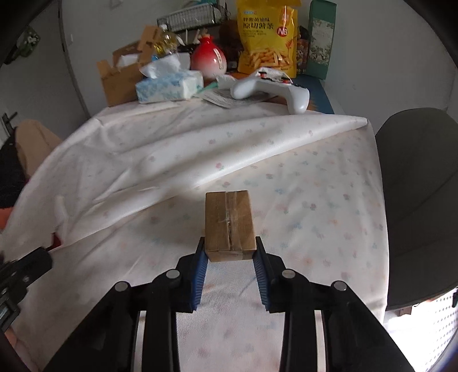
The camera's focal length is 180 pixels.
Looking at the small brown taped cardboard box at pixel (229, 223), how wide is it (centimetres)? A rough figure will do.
3 centimetres
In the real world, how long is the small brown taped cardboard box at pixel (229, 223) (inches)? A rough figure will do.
2 inches
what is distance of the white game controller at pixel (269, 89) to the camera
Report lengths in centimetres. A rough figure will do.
28 centimetres
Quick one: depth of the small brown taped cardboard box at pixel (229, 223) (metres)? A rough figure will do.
0.12 metres
